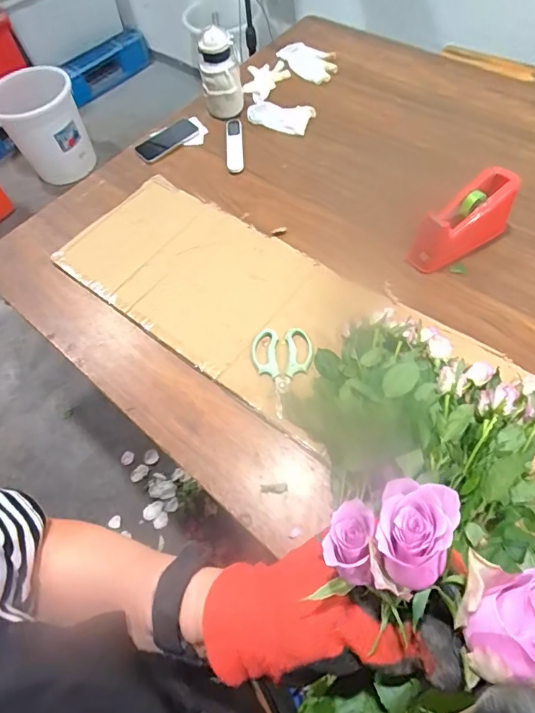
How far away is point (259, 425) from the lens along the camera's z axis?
0.669m

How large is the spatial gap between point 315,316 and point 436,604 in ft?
1.912

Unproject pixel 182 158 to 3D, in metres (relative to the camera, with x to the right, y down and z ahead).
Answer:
(-0.217, -0.505, 1.098)

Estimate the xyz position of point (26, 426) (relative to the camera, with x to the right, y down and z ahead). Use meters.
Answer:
(-0.871, 0.254, 1.559)

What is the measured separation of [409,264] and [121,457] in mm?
1073

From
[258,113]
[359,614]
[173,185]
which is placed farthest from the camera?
[258,113]

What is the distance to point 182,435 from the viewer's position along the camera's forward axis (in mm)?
676

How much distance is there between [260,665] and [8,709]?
0.114m

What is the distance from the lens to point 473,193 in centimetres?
80.1

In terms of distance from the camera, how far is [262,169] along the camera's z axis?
1013 millimetres

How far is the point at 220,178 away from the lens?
1.034m

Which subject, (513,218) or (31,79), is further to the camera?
(31,79)

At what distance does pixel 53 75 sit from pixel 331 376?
2341 mm

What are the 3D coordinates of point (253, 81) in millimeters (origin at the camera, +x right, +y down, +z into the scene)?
(-44, -859, 1344)

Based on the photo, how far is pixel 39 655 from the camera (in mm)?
209

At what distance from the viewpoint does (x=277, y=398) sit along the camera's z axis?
684 millimetres

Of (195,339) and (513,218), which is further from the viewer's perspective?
(513,218)

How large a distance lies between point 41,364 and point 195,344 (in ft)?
3.573

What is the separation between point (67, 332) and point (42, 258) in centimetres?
20.0

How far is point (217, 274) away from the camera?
33.79 inches

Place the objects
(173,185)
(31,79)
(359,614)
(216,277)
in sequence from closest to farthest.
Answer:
(359,614)
(216,277)
(173,185)
(31,79)

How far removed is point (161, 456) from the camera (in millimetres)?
1389

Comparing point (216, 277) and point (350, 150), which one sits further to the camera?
point (350, 150)
